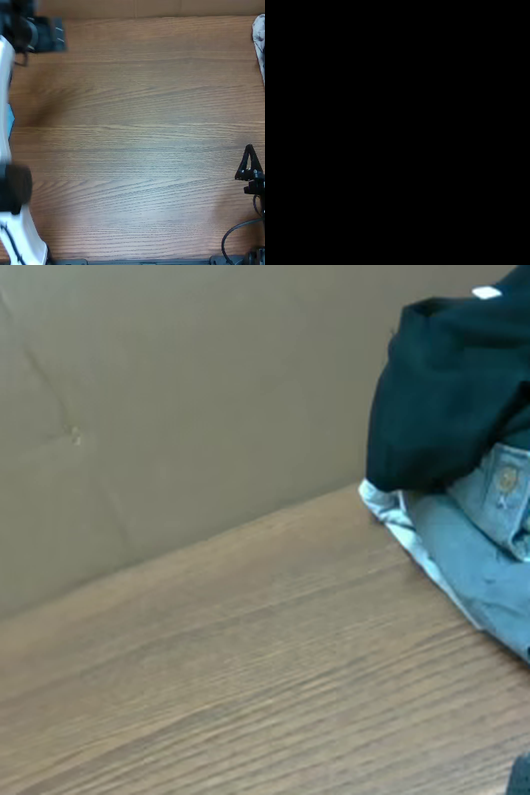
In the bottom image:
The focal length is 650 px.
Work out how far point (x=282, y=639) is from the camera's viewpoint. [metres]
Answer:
0.450 m
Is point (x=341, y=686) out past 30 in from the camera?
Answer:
no
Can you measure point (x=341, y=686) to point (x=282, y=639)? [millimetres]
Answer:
71 mm
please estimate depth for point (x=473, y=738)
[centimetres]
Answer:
32.4 cm
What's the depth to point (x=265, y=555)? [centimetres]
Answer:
56.9 cm
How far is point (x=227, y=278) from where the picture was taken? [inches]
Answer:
21.8 in
